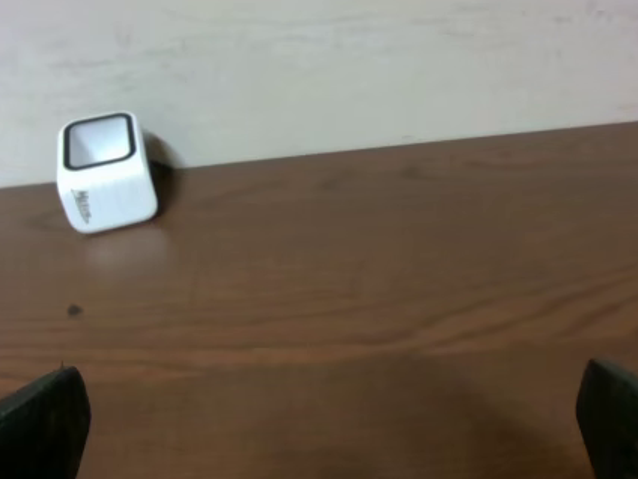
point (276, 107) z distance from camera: 58.3 cm
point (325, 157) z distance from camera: 60.3 cm
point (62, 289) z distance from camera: 42.7 cm
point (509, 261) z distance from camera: 38.8 cm
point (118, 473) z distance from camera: 27.2 cm
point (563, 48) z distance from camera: 54.4 cm
